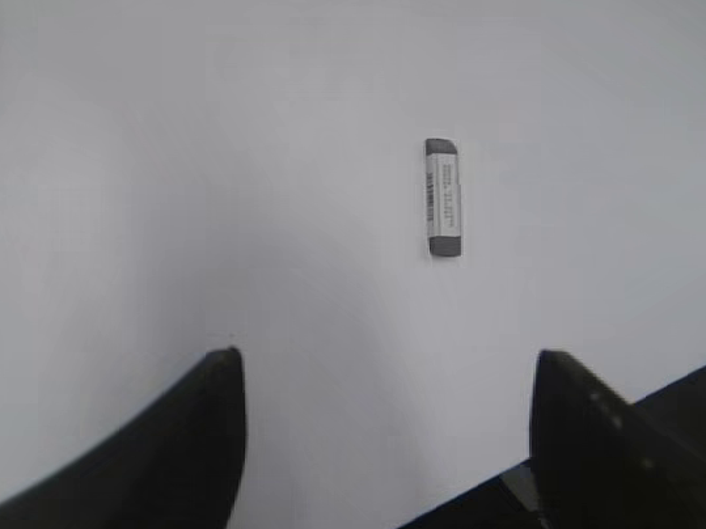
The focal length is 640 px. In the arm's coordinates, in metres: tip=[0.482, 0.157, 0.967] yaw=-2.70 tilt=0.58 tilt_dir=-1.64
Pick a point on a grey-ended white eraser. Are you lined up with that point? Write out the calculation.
Grey-ended white eraser: pixel (442, 152)
Going straight down, the gripper lands at: (253, 341)
Gap right in the image ≈ 0.095 m
Gap up in the image ≈ 0.098 m
Image right, in the arm's axes = (cos(yaw), sin(yaw)) = (cos(-2.70), sin(-2.70)) = (-0.904, -0.427)
Image up, in the arm's axes = (-sin(yaw), cos(yaw)) = (0.427, -0.904)
Move = gap right × image right + gap up × image up = 0.095 × (-0.904, -0.427) + 0.098 × (0.427, -0.904) = (-0.044, -0.129) m
New position = tip + move = (0.482, 0.157) + (-0.044, -0.129) = (0.438, 0.028) m
Distance to move = √((-0.044)² + (-0.129)²) = 0.136 m
Lined up (within 0.02 m)? 0.136 ≥ 0.02, so no
